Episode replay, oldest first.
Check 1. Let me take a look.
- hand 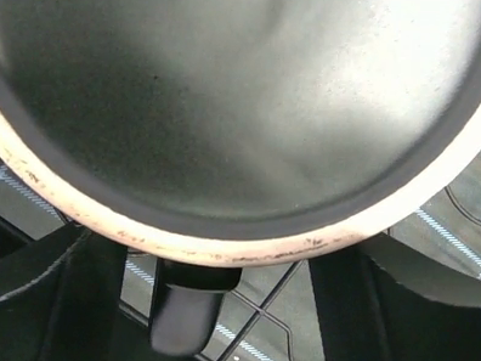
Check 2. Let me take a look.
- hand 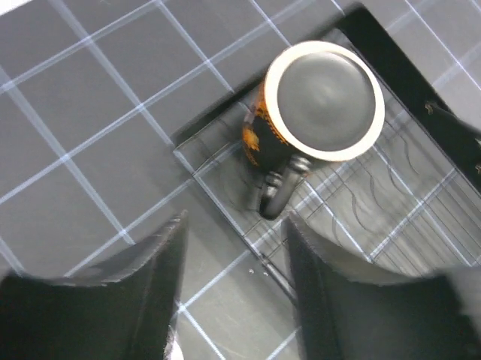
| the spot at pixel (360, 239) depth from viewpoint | 37.2 cm. |
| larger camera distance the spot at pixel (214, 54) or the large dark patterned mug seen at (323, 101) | The spot at pixel (214, 54). |
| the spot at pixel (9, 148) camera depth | 32.4 cm. |
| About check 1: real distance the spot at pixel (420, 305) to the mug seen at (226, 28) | 5.1 cm. |
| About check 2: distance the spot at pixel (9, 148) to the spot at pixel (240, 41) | 30.5 cm. |
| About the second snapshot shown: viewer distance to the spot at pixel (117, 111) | 35.0 cm. |
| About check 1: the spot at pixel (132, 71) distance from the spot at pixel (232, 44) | 1.7 cm. |
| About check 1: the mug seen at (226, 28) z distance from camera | 7.8 cm. |
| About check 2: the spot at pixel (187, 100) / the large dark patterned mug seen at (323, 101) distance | 18.5 cm. |
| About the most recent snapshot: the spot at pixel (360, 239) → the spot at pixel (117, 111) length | 33.8 cm. |
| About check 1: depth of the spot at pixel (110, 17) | 7.4 cm. |
